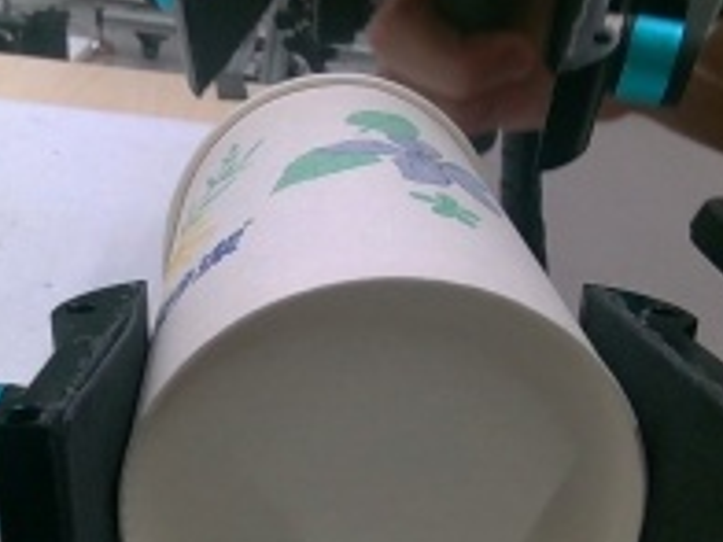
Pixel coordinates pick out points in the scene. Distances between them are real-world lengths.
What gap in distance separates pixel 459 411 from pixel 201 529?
2.8cm

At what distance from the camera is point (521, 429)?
7.6 centimetres

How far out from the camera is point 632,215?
164.9 centimetres

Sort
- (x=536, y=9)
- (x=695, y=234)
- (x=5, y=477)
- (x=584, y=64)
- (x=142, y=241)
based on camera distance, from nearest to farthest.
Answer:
1. (x=5, y=477)
2. (x=584, y=64)
3. (x=536, y=9)
4. (x=142, y=241)
5. (x=695, y=234)

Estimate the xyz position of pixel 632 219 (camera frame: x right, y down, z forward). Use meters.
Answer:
(0.525, -0.098, 1.627)

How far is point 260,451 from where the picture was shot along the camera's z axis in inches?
2.94

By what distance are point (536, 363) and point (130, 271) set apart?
0.923ft

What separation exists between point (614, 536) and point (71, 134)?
0.403 m

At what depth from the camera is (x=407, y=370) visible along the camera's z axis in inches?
2.89

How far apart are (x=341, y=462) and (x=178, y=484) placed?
0.016m

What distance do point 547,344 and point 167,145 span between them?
0.388 metres

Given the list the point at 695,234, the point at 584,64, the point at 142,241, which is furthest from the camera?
the point at 695,234

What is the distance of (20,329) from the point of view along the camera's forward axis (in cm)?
28.8

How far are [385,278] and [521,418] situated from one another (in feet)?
0.063

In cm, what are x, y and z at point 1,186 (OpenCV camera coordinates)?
(-17.1, -4.1, 37.0)

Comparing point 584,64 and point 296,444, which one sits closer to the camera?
point 296,444

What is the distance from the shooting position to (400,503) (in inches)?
3.05

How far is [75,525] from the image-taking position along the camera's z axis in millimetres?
71

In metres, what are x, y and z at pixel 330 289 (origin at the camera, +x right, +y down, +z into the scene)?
(-0.003, 0.002, 0.070)

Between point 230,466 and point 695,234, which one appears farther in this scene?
point 695,234

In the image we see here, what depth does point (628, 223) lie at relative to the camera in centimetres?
161.2

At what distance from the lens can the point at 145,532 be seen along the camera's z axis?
0.077 metres
